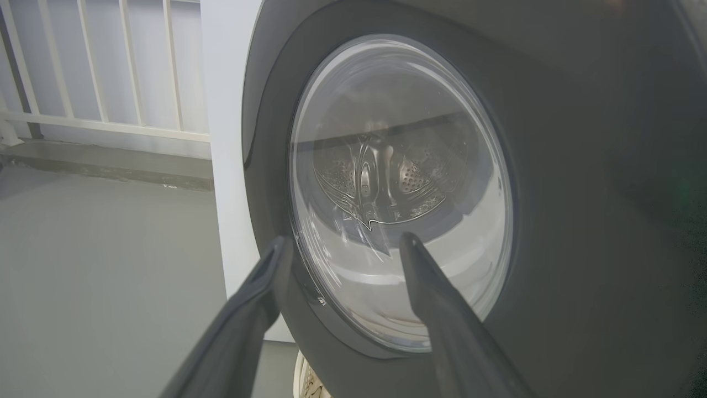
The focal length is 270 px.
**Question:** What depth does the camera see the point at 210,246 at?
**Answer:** around 885 mm

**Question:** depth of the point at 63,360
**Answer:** around 505 mm

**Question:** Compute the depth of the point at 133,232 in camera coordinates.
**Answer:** around 907 mm

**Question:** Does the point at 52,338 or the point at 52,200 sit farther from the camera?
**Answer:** the point at 52,200

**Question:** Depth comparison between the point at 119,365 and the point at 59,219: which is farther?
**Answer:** the point at 59,219

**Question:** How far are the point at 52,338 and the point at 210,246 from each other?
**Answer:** around 411 mm

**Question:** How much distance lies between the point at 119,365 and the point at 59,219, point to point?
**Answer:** around 734 mm

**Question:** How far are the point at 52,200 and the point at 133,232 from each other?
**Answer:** around 458 mm

